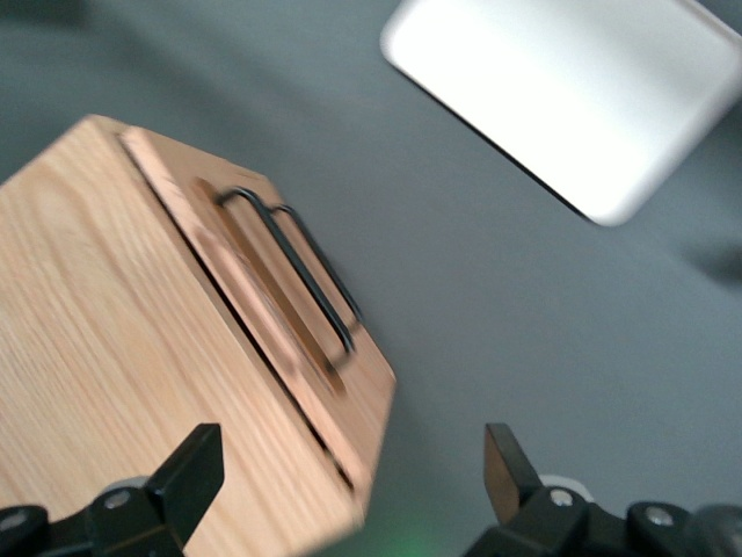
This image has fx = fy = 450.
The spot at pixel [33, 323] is thirty-four centimetres above the tabletop.
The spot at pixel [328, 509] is thirty-five centimetres above the tabletop.
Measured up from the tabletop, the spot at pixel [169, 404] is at thirty-four centimetres.
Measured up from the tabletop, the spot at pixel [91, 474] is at thirty-four centimetres.
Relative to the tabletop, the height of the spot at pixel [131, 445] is thirty-four centimetres.
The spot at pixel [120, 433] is thirty-four centimetres above the tabletop.
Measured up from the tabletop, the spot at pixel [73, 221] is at thirty-four centimetres.
